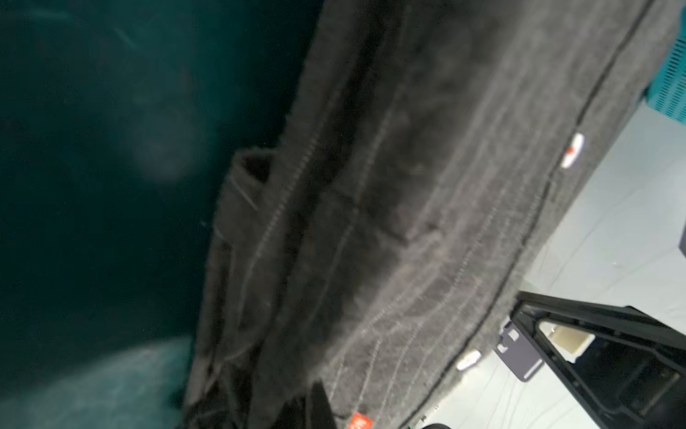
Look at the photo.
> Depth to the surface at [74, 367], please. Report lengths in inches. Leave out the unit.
2.4
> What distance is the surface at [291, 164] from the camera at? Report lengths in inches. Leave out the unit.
2.6
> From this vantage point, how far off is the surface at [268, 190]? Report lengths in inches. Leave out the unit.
2.6
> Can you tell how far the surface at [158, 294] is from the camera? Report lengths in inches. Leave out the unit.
2.7
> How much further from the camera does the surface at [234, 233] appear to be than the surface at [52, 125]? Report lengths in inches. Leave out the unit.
1.2
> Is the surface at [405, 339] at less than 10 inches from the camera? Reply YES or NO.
YES
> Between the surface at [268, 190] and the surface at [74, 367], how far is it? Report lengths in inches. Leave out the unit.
2.3
